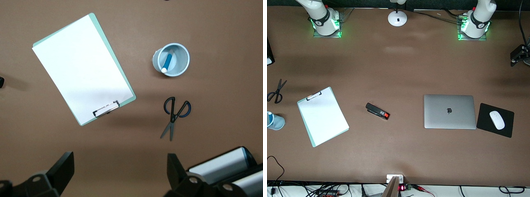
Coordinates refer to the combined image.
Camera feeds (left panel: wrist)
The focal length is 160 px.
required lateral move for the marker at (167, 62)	Right
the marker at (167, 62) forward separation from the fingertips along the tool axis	30.0 centimeters
